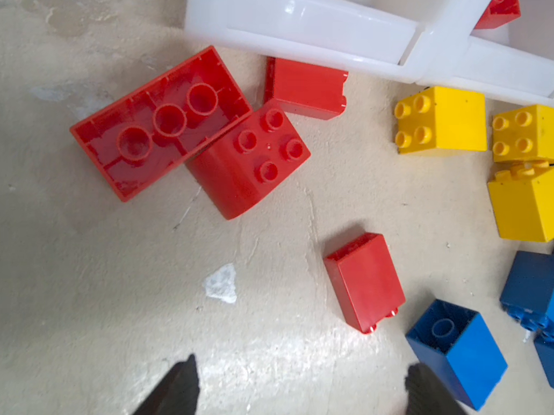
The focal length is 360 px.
If the blue brick @ (455,350) shifted slightly left in the frame, would the horizontal distance between the blue brick @ (455,350) and the studded red square brick @ (249,157) shrink? -> Yes.
To shift the view from the studded red square brick @ (249,157) toward the loose bricks, should the camera pan left or right? -> Right.
If the robot turned its wrist camera as little as possible so that the loose bricks ended up dead centre, would it turn right or left? -> Right.
Which direction word would guide someone correctly about where the upturned red oblong brick @ (157,124) is relative to the blue brick @ (455,350), left or right? -> Left.
